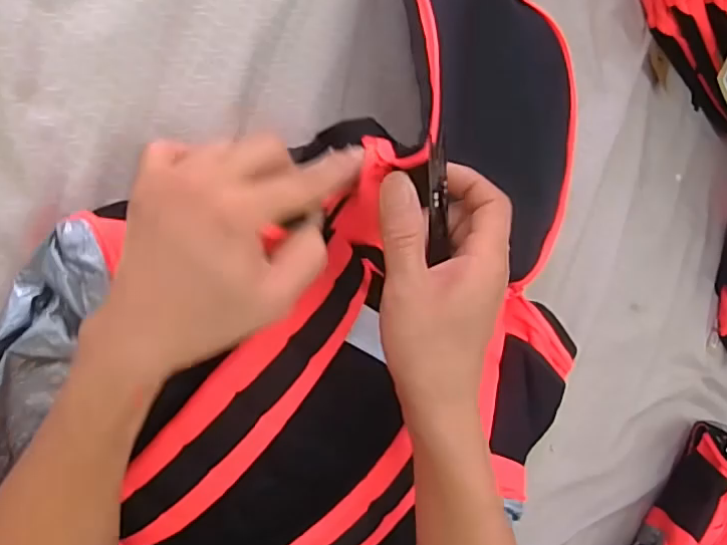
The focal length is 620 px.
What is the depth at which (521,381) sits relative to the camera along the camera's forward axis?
22.11 inches

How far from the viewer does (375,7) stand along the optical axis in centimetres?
45.8

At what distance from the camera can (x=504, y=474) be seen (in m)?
0.53

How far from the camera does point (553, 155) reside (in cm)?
55.9

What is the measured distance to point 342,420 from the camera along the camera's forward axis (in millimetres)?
434

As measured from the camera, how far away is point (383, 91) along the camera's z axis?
472 millimetres

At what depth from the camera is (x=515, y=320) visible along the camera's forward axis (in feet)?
1.89

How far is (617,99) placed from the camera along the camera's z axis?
651 millimetres

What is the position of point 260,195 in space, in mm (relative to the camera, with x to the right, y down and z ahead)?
(-50, -37, 293)

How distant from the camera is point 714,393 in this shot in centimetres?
94.3
